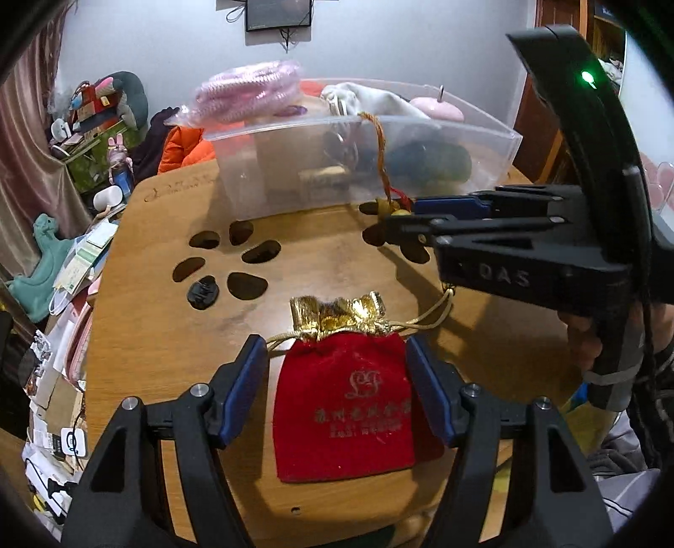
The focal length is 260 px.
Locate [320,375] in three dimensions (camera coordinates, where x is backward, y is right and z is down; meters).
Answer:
(-0.107, -0.007, 0.045)

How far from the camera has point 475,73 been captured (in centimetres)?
140.6

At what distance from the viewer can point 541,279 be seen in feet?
0.213

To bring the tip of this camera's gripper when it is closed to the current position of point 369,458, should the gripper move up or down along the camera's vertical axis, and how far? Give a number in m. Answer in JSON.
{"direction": "down", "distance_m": 0.046}

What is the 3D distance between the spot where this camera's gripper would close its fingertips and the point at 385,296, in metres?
0.040

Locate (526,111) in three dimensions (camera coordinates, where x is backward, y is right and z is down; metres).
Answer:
(-1.493, 1.679, -1.433)

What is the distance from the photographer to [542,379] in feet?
0.375

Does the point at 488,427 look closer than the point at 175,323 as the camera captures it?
Yes

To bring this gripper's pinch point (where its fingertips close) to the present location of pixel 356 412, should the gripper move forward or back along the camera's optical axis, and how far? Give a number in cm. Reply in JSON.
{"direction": "back", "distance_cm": 3.1}

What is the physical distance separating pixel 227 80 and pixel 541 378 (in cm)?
26.4

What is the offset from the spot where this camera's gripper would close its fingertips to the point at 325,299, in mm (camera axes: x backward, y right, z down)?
(-16, -7, -19)

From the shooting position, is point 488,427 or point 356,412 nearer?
point 488,427

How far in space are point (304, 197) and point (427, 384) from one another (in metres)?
0.147

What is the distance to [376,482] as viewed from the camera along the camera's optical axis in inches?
3.45

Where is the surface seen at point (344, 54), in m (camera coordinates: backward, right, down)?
(-1.260, 0.049, -1.441)

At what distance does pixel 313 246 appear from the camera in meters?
0.171

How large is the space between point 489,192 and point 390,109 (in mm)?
105

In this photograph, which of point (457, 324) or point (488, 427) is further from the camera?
point (457, 324)

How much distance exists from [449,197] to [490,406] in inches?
5.37

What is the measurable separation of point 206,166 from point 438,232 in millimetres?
242

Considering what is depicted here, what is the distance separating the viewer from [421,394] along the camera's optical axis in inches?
3.53

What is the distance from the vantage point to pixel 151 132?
0.659m

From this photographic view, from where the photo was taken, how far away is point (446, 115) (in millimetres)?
191

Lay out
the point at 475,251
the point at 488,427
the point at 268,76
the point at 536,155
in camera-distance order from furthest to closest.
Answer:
the point at 536,155 → the point at 268,76 → the point at 475,251 → the point at 488,427

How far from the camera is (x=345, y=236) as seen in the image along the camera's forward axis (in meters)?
0.179

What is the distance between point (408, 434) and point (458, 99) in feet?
1.033

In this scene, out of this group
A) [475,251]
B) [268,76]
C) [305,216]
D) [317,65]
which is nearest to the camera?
[475,251]
